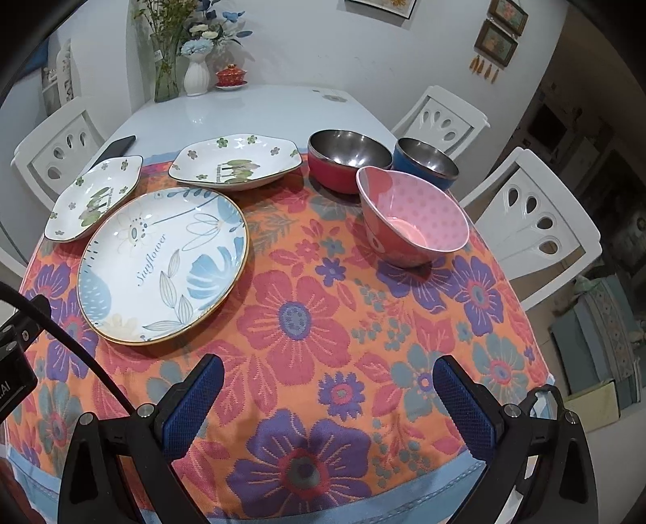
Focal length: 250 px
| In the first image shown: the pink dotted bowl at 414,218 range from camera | 31.5 cm |
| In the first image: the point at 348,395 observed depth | 19.5 cm |
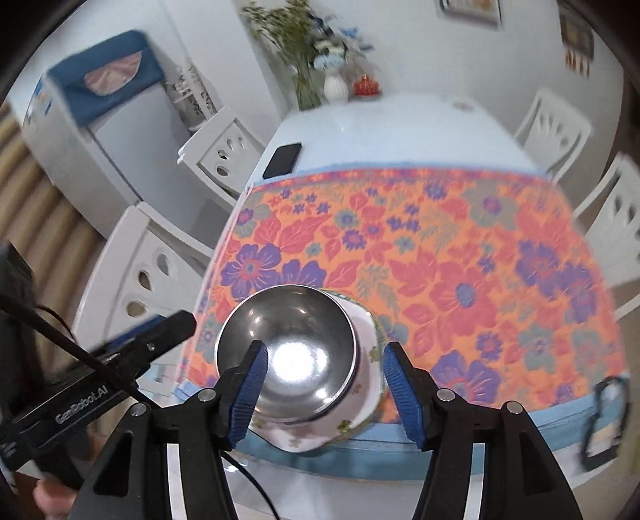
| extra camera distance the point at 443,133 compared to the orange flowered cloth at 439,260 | 19.9 cm |
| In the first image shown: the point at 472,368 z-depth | 22.5 cm |
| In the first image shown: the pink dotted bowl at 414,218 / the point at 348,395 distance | 24.3 cm |
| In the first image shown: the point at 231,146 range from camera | 34.8 cm |
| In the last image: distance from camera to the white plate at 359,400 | 22.5 cm |
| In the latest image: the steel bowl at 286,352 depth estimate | 21.7 cm |
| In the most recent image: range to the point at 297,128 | 71.7 cm |
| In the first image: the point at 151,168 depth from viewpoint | 30.5 cm |
